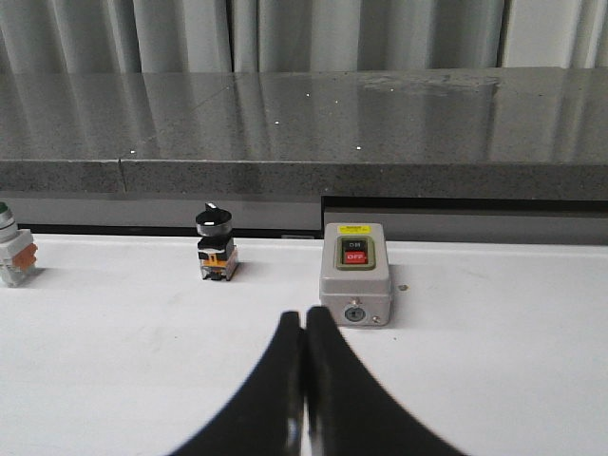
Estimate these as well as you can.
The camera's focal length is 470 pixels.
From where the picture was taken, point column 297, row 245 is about 20.7 in away.
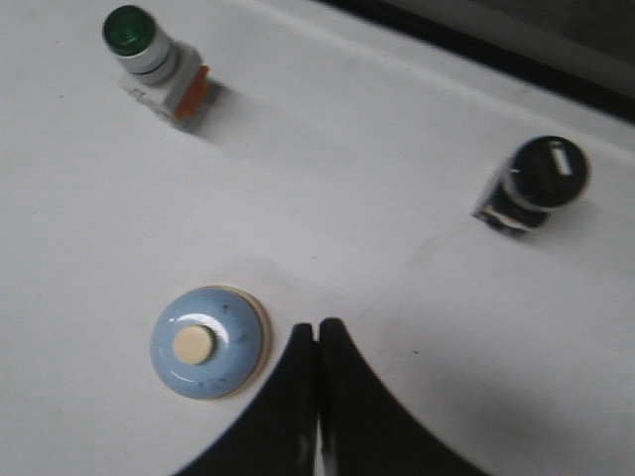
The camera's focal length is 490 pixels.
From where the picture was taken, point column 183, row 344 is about 9.6 in away.
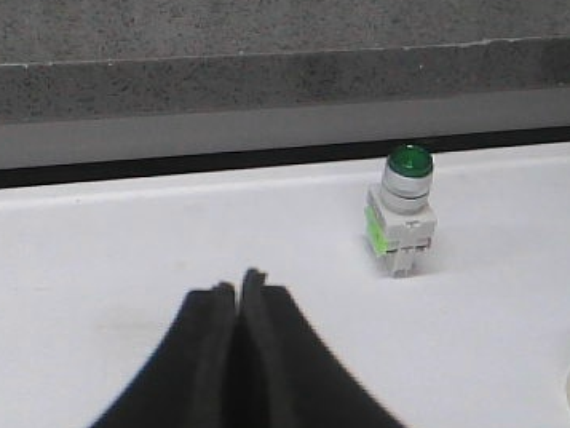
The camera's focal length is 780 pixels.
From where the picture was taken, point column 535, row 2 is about 22.0 in away.
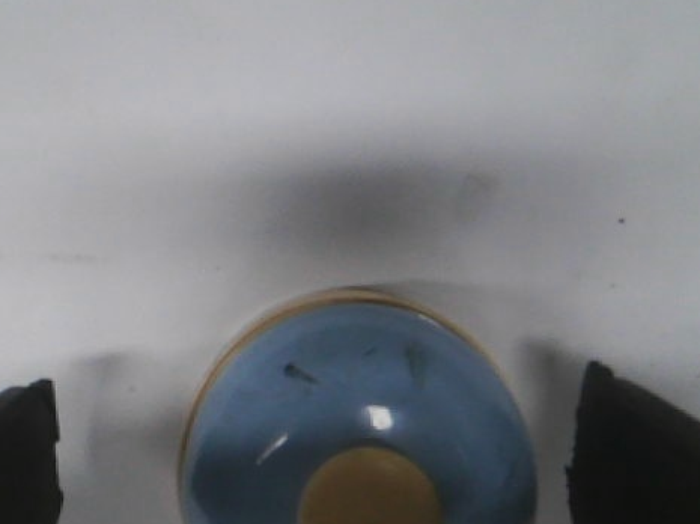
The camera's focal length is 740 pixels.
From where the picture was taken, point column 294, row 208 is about 5.7 in away.
